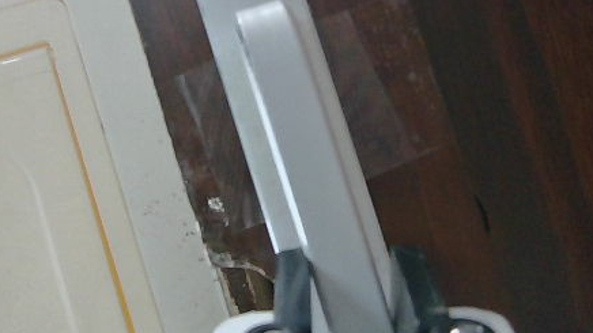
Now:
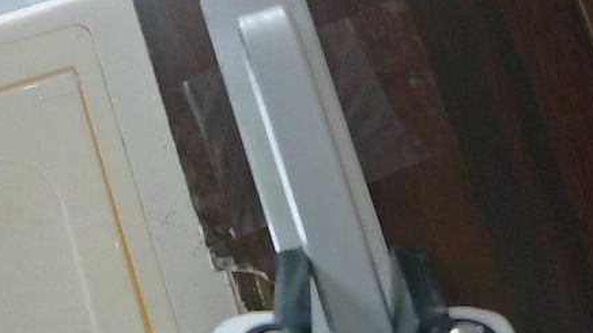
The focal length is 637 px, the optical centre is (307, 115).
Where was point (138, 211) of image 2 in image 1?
[118, 200]
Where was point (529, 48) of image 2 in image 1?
[543, 24]
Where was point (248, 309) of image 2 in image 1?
[238, 305]
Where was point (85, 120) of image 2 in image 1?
[59, 101]
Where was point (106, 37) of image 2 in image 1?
[83, 10]
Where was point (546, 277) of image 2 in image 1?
[557, 272]
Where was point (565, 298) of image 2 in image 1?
[577, 293]
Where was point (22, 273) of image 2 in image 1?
out of view
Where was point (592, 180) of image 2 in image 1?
out of view
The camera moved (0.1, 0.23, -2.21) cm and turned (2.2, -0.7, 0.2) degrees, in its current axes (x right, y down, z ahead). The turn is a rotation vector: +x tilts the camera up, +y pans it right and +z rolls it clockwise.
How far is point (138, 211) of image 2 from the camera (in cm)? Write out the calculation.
Same point in image 1: (118, 200)
Lens distortion: small
Corrected for the turn = (118, 200) rotated by (-2.2, 0.7, -0.2) degrees = (126, 225)
Shift in y = 225 − 211 = 14 px
Pixels from centre = 225 − 115 = 110 px
Depth = (focal length × move down − pixels from centre × move ahead) ÷ shift = (637 × 0.23 − 110 × (-2.21)) ÷ 14 = (146.51 − (-243.1)) ÷ 14 = 389.61 ÷ 14 = 27.8 cm
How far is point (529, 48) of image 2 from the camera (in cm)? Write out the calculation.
Same point in image 1: (543, 24)
Lens distortion: small
Corrected for the turn = (543, 24) rotated by (-2.2, 0.7, -0.2) degrees = (550, 48)
Shift in x = 550 − 529 = 21 px
Pixels from centre = 550 − 307 = 243 px
Depth = (focal length × move right − pixels from centre × move ahead) ÷ shift = (637 × 0.1 − 243 × (-2.21)) ÷ 21 = (63.7 − (-537.03)) ÷ 21 = 600.73 ÷ 21 = 28.6 cm
